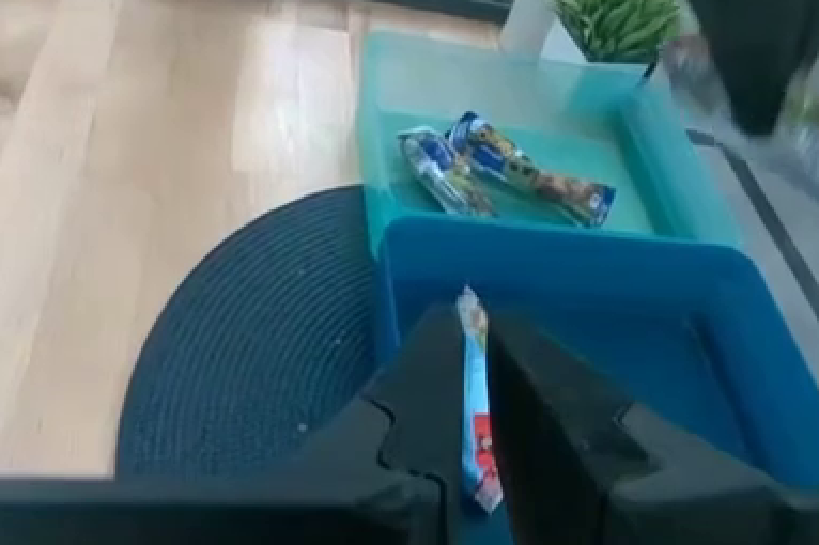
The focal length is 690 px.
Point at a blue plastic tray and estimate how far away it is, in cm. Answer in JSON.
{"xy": [655, 304], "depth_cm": 50.1}
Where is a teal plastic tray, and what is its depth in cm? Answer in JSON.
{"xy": [589, 120], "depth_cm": 62.8}
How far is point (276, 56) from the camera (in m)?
0.590
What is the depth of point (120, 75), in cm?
52.3
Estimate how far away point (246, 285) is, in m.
0.428
